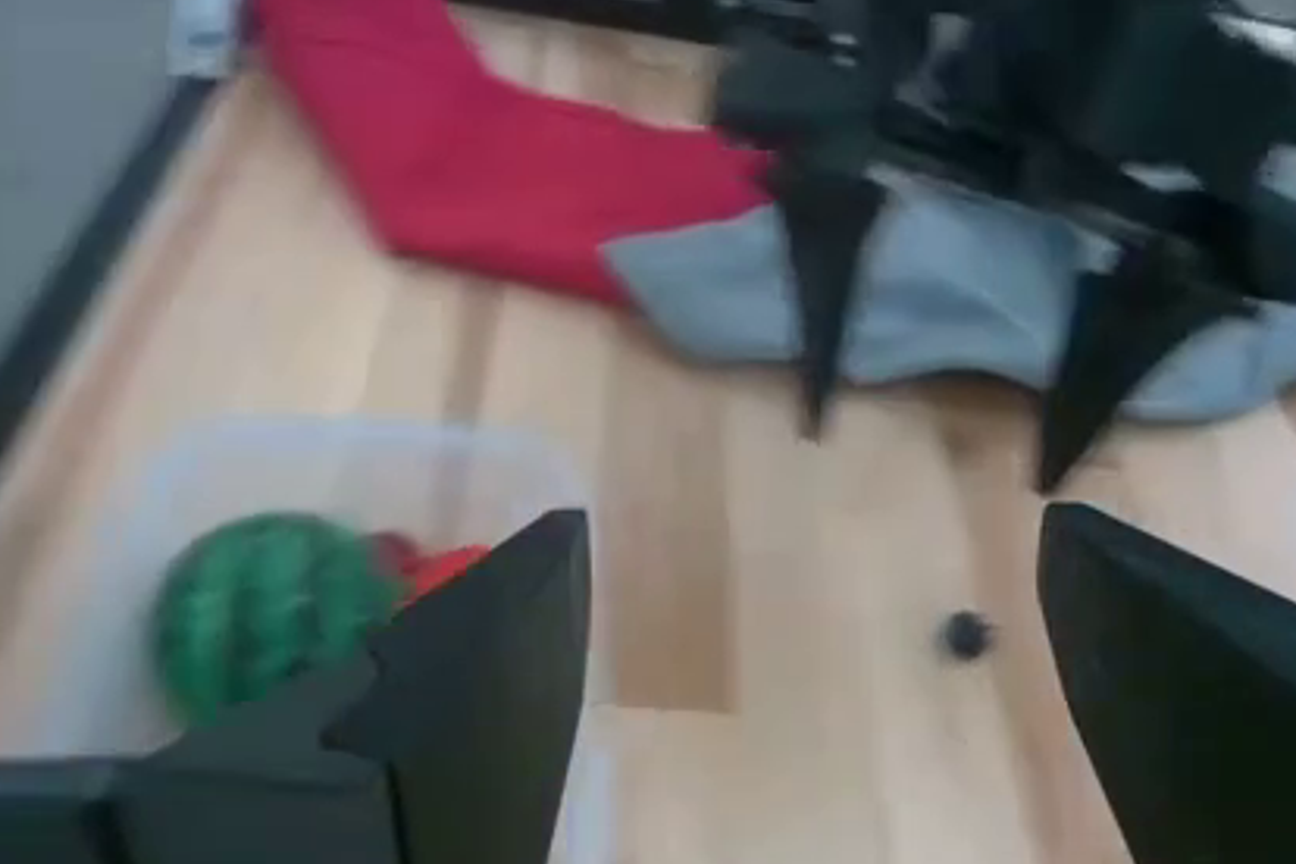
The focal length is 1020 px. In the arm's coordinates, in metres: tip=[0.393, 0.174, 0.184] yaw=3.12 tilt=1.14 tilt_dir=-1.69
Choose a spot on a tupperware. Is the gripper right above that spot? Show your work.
Tupperware: pixel (411, 474)
Going straight down, the gripper lands: below the image
Gap right in the image: about -0.068 m
Gap up in the image: about 0.121 m
Image right, in the arm's axes = (cos(yaw), sin(yaw)) = (cos(3.12), sin(3.12)) = (-1.000, 0.022)
Image up, in the arm's axes = (-sin(yaw), cos(yaw)) = (-0.022, -1.000)
Move = gap right * image right + gap up * image up = -0.068 * (-1.000, 0.022) + 0.121 * (-0.022, -1.000) = (0.065, -0.122) m
New position = tip + move = (0.393, 0.174) + (0.065, -0.122) = (0.458, 0.052) m
Length of the move = sqrt(0.065^2 + (-0.122)^2) = 0.138 m
Lined up (within 0.02 m)? 0.138 >= 0.02, so no
